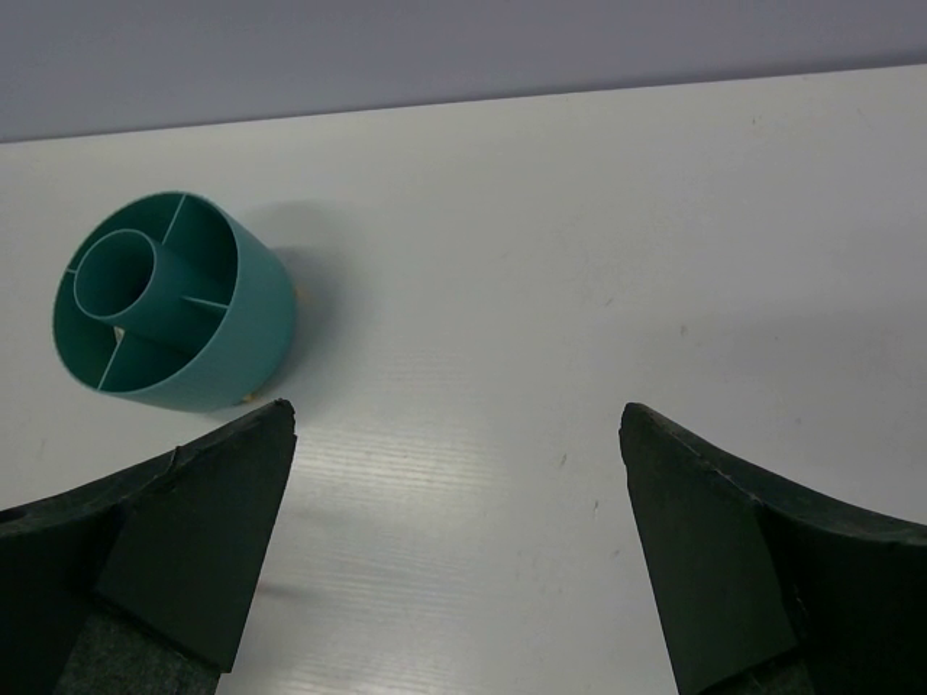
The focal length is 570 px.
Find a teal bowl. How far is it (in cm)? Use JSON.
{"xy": [175, 304], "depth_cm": 37.0}
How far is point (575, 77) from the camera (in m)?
0.45
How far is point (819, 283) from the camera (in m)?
0.37
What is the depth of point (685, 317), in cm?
38.7
